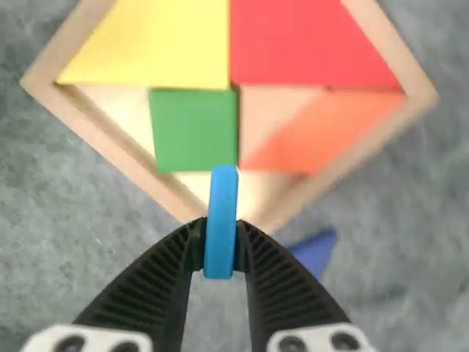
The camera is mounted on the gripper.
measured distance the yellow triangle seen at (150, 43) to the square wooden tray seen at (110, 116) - 38 mm
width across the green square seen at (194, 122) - 36 mm
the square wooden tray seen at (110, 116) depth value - 146 mm
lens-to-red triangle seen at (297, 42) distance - 127 mm
